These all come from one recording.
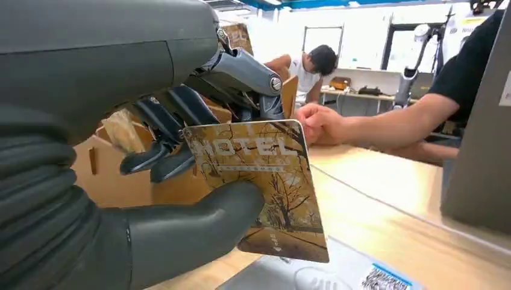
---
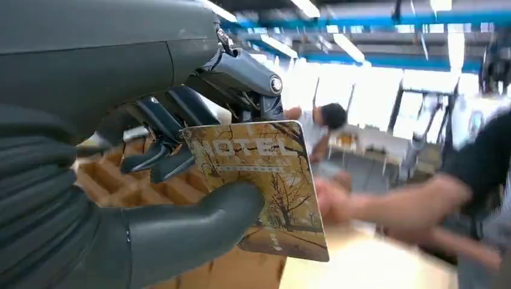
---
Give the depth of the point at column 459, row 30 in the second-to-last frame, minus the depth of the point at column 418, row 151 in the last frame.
-24 centimetres

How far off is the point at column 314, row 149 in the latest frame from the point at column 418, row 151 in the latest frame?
68 centimetres

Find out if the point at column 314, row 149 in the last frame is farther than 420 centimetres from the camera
no

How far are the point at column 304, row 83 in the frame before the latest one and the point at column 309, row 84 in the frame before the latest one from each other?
4 centimetres

